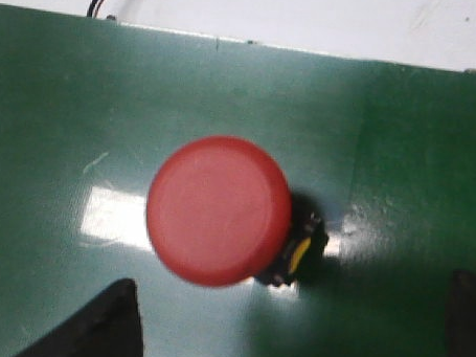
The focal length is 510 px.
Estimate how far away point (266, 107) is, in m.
0.213
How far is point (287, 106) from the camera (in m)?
0.212
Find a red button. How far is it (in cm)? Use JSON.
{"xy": [218, 197], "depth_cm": 13.2}
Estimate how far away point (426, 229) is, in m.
0.197
